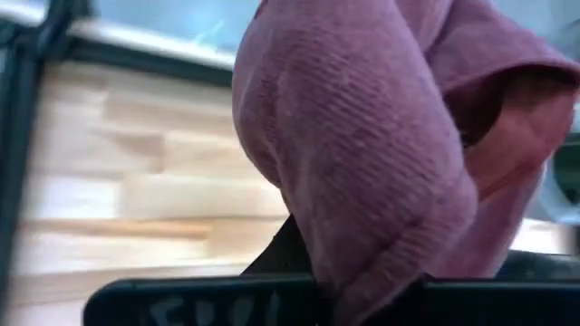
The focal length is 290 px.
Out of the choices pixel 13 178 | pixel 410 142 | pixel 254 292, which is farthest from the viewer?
pixel 13 178

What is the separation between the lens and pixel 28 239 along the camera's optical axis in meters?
0.236

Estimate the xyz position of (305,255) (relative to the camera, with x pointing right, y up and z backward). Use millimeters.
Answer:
(3, -21, -68)

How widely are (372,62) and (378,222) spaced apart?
0.036m

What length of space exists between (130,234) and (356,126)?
266 millimetres

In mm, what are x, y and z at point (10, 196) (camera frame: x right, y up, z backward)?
(-220, -25, -226)

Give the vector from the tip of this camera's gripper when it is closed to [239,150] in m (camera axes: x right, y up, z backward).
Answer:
(-0.066, 0.035, -0.202)

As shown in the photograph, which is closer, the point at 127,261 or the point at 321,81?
the point at 321,81

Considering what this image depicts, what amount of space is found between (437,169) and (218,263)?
10.68 inches

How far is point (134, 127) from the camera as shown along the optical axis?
0.275 meters

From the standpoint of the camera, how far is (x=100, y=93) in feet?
0.875

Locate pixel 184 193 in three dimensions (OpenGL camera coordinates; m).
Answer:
(-0.106, -0.027, -0.286)

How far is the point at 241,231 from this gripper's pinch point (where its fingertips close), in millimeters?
210

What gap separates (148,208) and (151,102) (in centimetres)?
10.2

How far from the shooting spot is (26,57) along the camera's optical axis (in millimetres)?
235

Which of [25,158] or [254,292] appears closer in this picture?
[254,292]

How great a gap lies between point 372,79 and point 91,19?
29.7 centimetres

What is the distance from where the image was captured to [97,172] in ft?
0.852

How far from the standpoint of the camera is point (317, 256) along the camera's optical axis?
69mm

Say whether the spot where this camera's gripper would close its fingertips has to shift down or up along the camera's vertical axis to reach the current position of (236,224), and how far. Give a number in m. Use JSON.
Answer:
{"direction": "down", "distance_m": 0.041}

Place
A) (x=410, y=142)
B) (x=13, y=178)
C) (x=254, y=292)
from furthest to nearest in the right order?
(x=13, y=178) → (x=410, y=142) → (x=254, y=292)

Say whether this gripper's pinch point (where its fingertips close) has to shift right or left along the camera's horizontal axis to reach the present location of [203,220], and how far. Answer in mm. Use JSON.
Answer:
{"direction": "left", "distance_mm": 98}

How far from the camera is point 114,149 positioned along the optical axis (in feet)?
0.874

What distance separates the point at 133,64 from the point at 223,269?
216mm

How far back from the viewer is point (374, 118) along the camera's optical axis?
0.210 ft

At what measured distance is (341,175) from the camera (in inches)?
2.58

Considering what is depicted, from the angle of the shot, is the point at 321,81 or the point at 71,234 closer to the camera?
the point at 321,81
